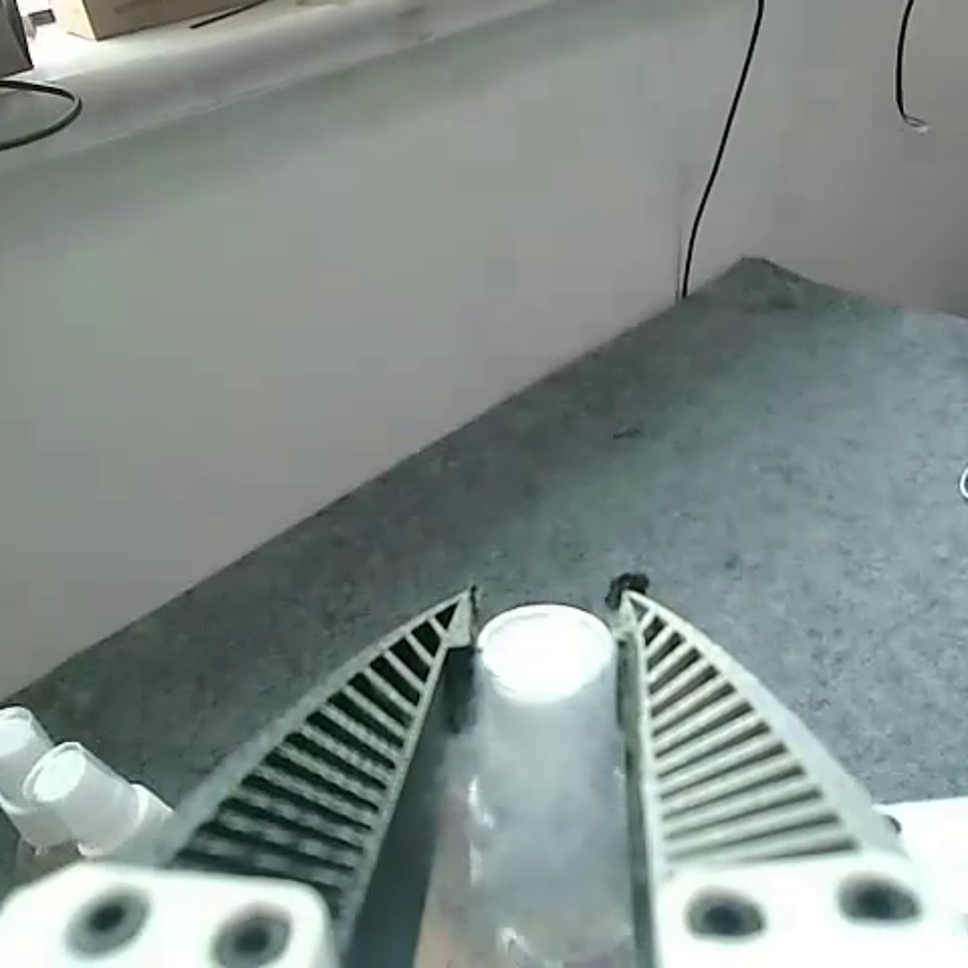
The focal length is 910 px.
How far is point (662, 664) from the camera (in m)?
0.111
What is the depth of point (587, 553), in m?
0.496
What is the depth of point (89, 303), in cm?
42.9
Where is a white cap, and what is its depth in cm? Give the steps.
Position in the image: (105, 811)
Edge pixels: (67, 829), (115, 774)
Apparent size = sqrt((115 - 67)^2 + (829 - 774)^2) = 73 px
True size: about 2.0 cm
Depth = focal length * true size / apparent size = 910 * 2.0 / 73 = 24.9 cm
